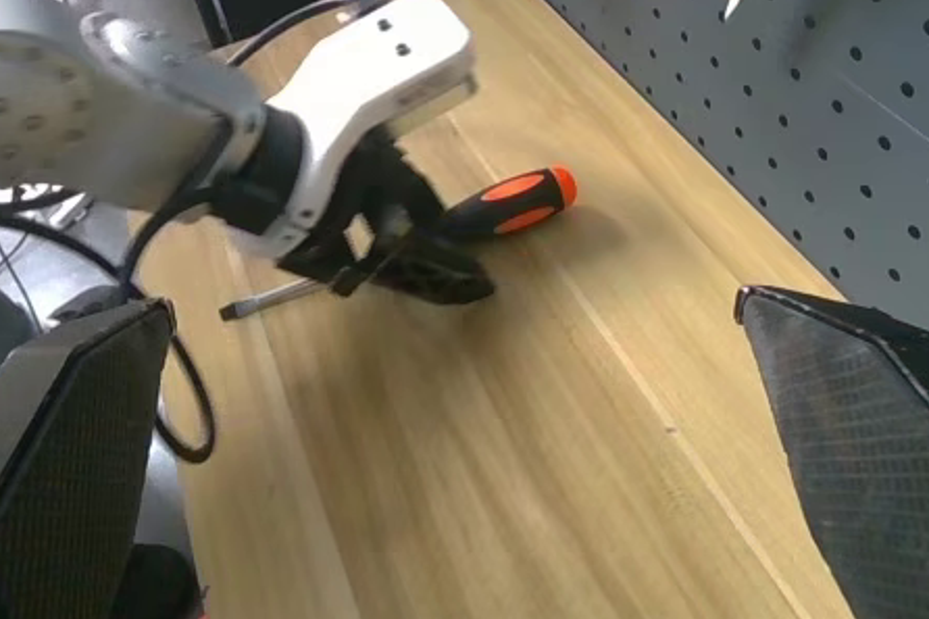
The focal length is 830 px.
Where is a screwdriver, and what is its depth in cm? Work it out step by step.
Position in the image: (521, 201)
Edges: (498, 182), (516, 231)
Apparent size = sqrt((516 - 498)**2 + (231 - 182)**2) = 52 px
True size ~ 2.5 cm
Depth = focal length * true size / apparent size = 830 * 2.5 / 52 = 39.9 cm
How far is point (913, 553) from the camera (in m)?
0.072
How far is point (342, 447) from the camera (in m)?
0.349
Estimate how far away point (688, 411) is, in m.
0.331
